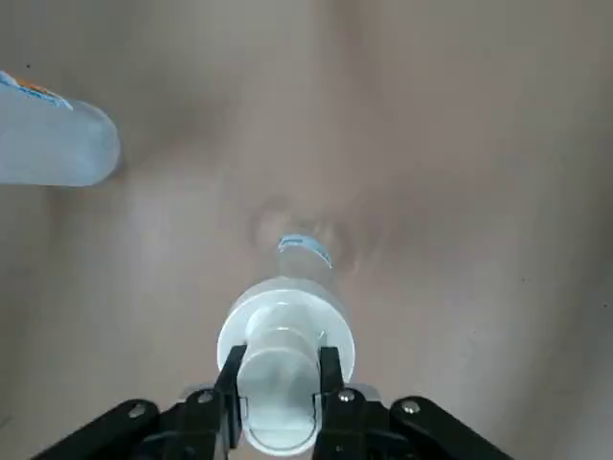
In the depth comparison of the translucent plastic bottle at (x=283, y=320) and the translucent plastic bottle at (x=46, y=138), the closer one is the translucent plastic bottle at (x=283, y=320).
